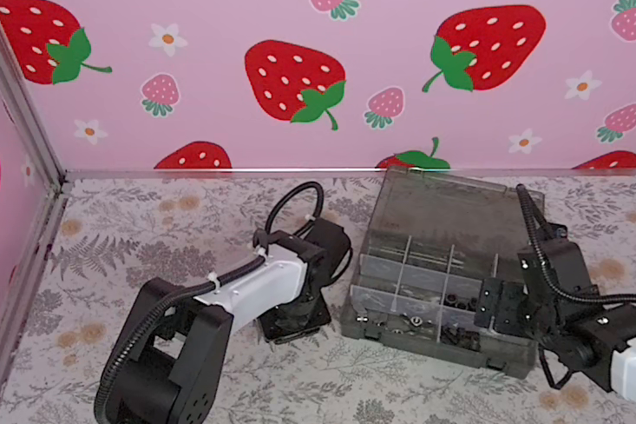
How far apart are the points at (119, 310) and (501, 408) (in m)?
0.624
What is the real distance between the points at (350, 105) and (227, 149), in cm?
25.5
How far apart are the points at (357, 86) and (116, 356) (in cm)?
71.1
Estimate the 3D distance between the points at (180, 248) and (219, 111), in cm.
26.4
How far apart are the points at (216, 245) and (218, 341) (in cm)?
57.8
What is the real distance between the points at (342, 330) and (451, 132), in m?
0.454
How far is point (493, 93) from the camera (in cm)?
113.2
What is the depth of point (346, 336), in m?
1.005
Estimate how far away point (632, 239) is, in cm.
114.0
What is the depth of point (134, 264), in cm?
110.3
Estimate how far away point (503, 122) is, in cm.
118.7
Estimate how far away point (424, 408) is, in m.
0.935
